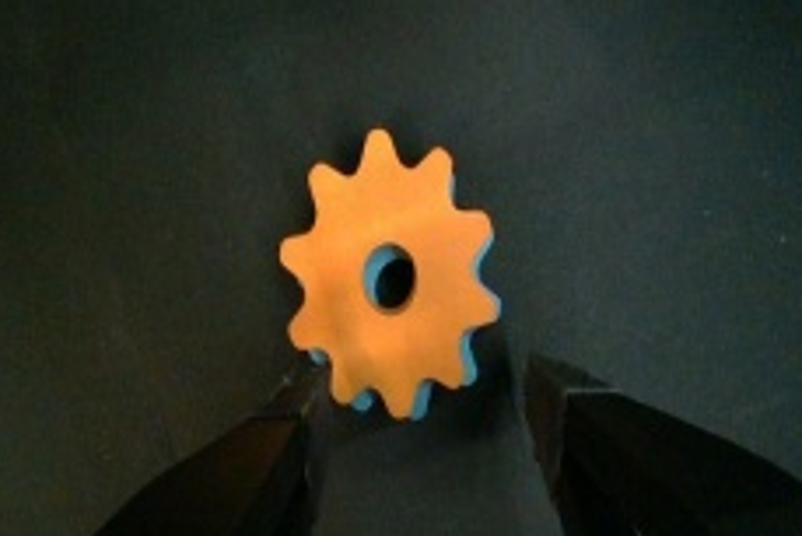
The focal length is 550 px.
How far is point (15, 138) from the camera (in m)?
0.144
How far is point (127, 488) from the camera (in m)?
0.155
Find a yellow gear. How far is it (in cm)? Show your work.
Location: (372, 222)
Endpoints: (301, 282), (479, 265)
Apparent size = √((479 - 301)² + (282 - 265)²) = 179 px
True size ≈ 4.4 cm
Distance from the camera = focal length × true size / apparent size = 550 × 4.4 / 179 = 13.5 cm
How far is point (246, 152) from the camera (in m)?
0.148
